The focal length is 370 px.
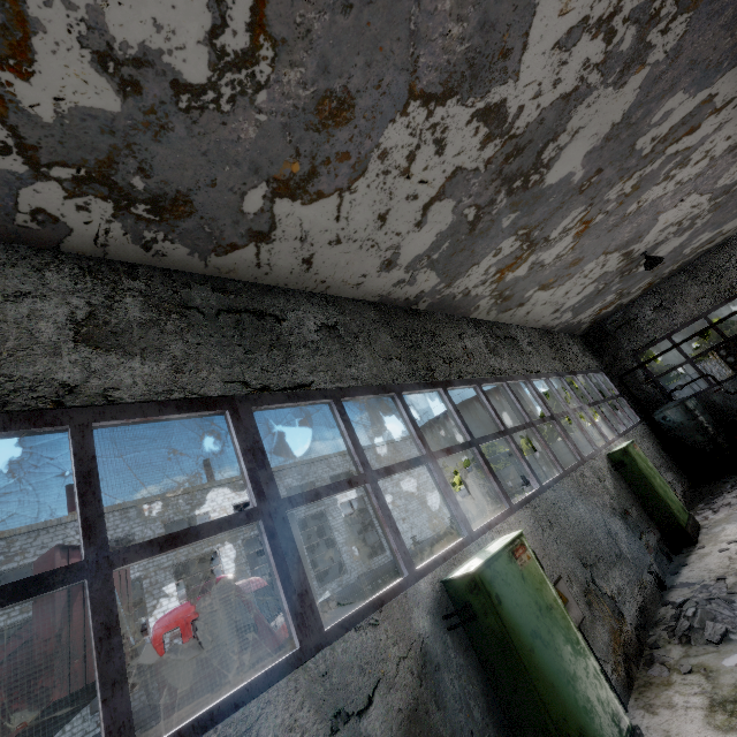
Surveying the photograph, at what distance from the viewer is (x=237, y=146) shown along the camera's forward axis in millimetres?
3598

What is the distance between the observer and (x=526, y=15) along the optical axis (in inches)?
145

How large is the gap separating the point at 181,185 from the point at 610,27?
510 cm

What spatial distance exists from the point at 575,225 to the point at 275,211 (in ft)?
21.4

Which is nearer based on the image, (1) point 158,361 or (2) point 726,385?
(1) point 158,361

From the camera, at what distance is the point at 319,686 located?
291cm

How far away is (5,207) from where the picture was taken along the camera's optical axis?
127 inches

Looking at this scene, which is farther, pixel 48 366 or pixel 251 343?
pixel 251 343

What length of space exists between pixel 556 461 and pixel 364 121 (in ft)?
24.0

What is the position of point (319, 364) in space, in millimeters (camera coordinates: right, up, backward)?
(-674, 55, -5074)

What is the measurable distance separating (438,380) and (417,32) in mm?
4815

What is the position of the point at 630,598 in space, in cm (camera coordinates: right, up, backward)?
(455, -399, -640)

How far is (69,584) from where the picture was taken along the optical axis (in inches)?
95.9

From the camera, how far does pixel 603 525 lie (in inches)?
290

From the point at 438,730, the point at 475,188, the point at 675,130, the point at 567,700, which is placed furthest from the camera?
the point at 675,130

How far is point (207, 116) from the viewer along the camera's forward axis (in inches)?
129

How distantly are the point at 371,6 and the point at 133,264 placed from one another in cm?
344

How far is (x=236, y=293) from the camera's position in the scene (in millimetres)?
4906

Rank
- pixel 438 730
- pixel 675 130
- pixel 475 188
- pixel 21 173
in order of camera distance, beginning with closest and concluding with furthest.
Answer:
1. pixel 21 173
2. pixel 438 730
3. pixel 475 188
4. pixel 675 130

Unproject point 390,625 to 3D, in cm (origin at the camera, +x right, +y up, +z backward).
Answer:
(22, -247, -354)

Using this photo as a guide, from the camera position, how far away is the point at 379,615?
139 inches

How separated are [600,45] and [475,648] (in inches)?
275

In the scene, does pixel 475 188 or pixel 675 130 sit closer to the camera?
pixel 475 188
